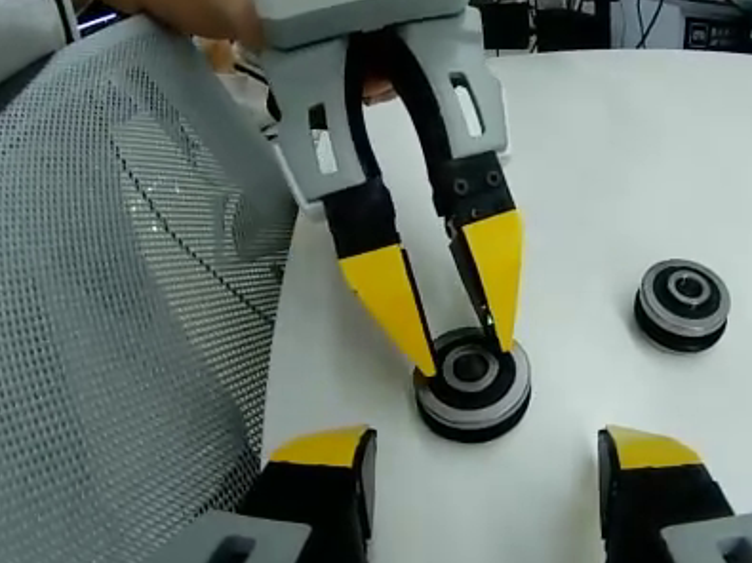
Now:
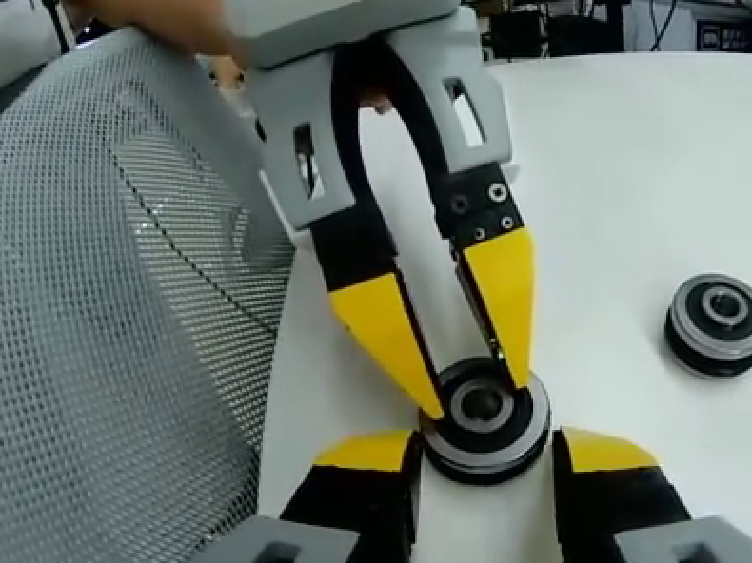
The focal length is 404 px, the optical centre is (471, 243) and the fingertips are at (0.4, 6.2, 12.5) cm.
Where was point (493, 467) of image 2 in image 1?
[479, 423]
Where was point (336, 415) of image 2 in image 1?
[334, 379]
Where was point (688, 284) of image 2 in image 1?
[656, 267]
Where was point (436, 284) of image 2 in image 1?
[432, 258]
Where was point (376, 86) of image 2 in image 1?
[380, 75]
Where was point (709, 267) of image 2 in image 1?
[676, 253]
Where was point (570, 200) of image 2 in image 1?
[555, 187]
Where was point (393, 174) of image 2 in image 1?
[393, 157]
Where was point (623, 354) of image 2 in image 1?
[595, 327]
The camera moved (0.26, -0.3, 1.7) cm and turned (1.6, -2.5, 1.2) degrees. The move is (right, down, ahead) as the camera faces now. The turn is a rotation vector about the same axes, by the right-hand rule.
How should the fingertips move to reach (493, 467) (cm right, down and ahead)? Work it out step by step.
Match in image 1: (479, 423)
Lens distortion: too large to triangulate
Depth ≈ 10.4 cm
Right of the camera ≈ 0.6 cm
Down from the camera ≈ 6.5 cm
From the fingertips = (right, down, depth) − fingertips = (0.6, 6.5, 10.4) − (0.4, 6.2, 12.5) = (0.2, 0.3, -2.1) cm
Between the fingers? yes
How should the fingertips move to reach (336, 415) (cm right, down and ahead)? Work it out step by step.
Match in image 1: (334, 379)
Lens distortion: too large to triangulate
Depth ≈ 13.9 cm
Right of the camera ≈ -5.2 cm
Down from the camera ≈ 6.6 cm
From the fingertips = (right, down, depth) − fingertips = (-5.2, 6.6, 13.9) − (0.4, 6.2, 12.5) = (-5.6, 0.4, 1.4) cm
Between the fingers? no
